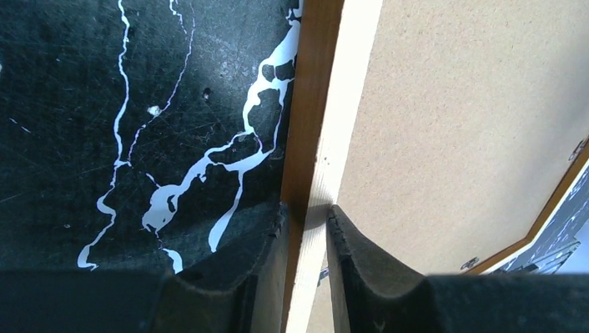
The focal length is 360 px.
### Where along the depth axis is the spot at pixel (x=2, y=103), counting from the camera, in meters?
0.089 m

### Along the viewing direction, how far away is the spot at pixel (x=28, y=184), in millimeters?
103 mm

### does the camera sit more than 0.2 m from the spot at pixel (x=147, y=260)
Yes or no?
no

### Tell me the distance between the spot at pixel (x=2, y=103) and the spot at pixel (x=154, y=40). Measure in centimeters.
3.9 cm

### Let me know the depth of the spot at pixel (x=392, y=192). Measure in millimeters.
188 mm

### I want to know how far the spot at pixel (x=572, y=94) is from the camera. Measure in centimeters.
24.5 cm

